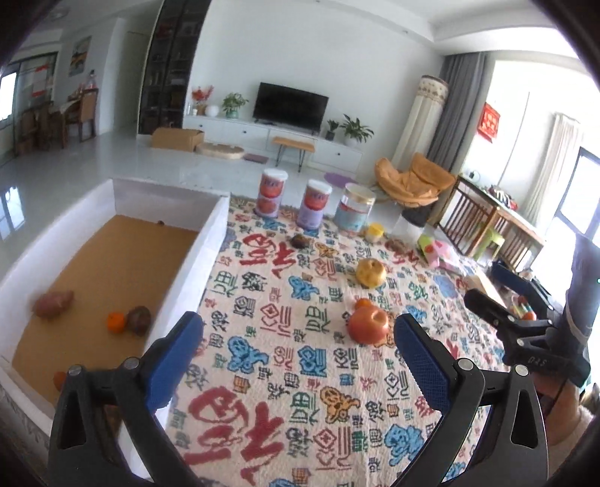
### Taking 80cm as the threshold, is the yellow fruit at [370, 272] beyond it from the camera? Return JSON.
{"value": false}

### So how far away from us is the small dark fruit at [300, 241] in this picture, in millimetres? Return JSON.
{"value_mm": 522}

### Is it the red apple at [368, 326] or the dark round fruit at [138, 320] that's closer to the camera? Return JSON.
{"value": "dark round fruit"}

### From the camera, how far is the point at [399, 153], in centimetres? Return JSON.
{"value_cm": 254.5}

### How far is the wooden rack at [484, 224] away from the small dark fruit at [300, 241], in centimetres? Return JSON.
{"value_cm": 202.0}

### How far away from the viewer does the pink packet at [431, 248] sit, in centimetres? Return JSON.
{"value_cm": 61.9}

